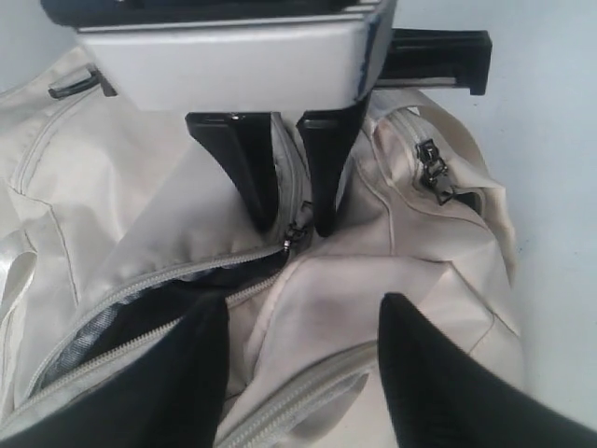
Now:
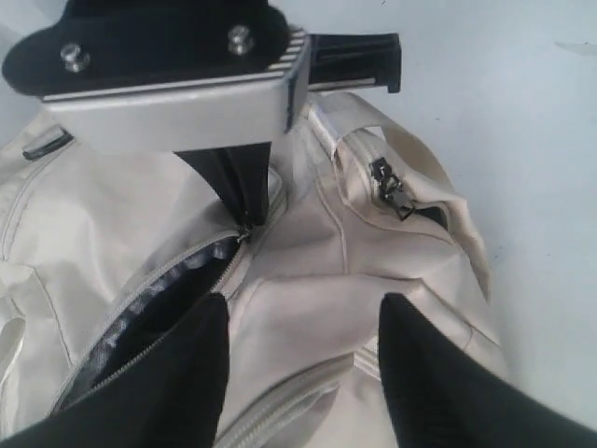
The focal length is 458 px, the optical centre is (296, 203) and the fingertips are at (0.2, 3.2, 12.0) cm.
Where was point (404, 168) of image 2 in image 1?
[450, 152]
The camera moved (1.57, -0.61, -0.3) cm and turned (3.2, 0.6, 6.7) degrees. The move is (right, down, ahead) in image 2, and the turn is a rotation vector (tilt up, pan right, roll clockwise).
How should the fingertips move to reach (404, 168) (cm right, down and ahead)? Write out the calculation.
In image 1: (450, 152)
Lens distortion: small
Without the rotation = (450, 152) rotated by (-3.2, -0.6, -6.7) degrees = (438, 161)
Shift in x = 438 − 404 = 34 px
Pixels from centre = 438 − 296 = 142 px
Depth = (focal length × move right − pixels from centre × move ahead) / shift = (458 × 1.57 − 142 × (-0.3)) / 34 = (719.06 − (-42.6)) / 34 = 761.66 / 34 = 22.4 cm
Right of the camera = (x − centre x) × depth / focal length = (404 − 296) × 22.4 / 458 = 5.3 cm
Down from the camera = (y − centre y) × depth / focal length = (168 − 203) × 22.4 / 458 = -1.7 cm
Offset = (right, down, depth) − fingertips = (5.3, -1.7, 22.4) − (0.2, 3.2, 12.0) = (5.1, -4.9, 10.4) cm
Would closing now pinch that exact spot? no
